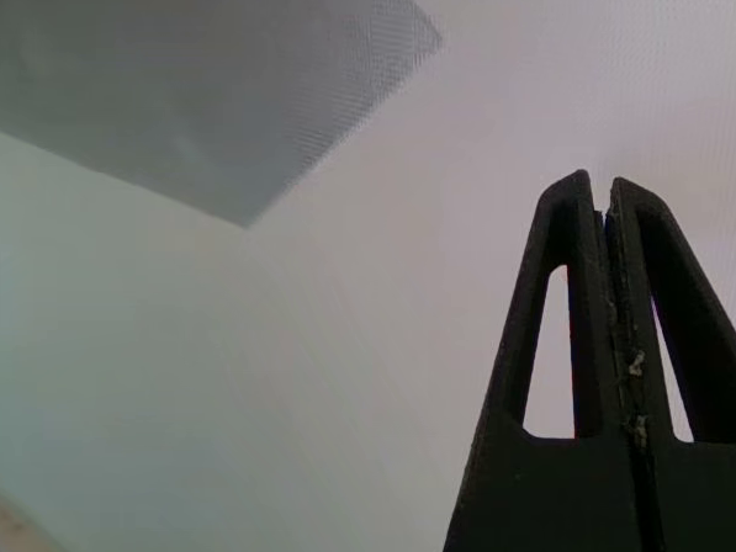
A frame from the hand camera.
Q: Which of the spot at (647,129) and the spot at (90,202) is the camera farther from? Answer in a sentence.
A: The spot at (90,202) is more distant.
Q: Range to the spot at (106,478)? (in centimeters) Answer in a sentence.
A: The depth is 41.6 cm.
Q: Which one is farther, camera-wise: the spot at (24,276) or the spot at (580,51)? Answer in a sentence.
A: It's the spot at (24,276).
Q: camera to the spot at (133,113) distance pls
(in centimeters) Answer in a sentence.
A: It's about 27.5 cm away.
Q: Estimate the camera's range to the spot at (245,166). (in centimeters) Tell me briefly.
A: About 25.6 cm.
